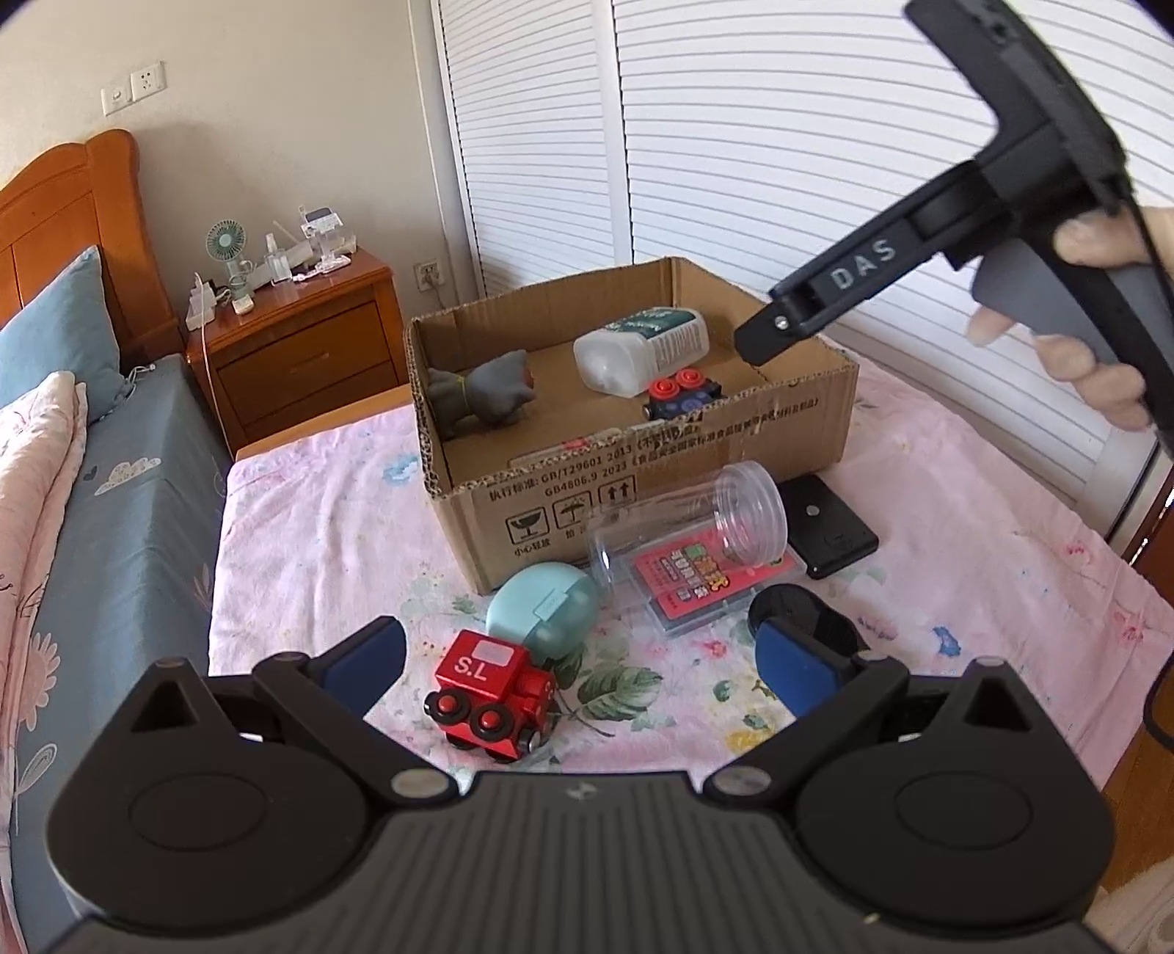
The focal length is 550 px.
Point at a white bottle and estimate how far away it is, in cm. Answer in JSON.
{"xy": [637, 349], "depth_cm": 36.2}
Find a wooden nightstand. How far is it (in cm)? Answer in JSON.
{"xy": [320, 346], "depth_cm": 103.6}
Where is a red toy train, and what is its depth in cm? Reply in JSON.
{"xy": [491, 704], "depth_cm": 21.4}
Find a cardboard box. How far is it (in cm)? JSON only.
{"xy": [784, 412], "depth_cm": 28.6}
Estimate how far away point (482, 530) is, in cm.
26.0
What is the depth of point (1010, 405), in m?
0.427
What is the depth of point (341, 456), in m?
0.410
